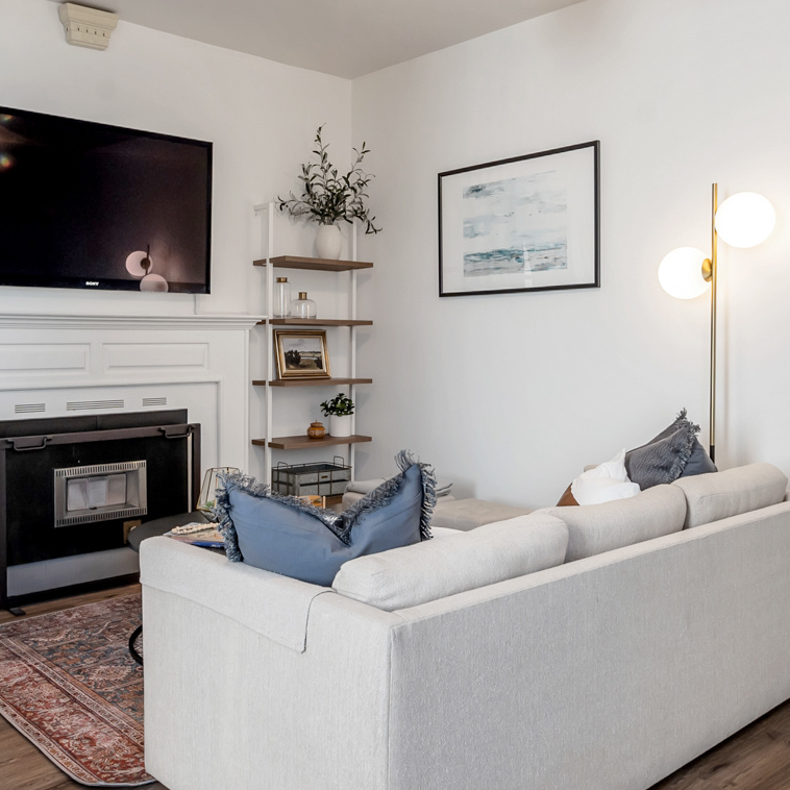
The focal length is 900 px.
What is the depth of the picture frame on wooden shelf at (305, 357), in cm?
502.3
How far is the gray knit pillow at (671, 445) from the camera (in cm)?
303.1
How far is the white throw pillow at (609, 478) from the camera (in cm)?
302.0
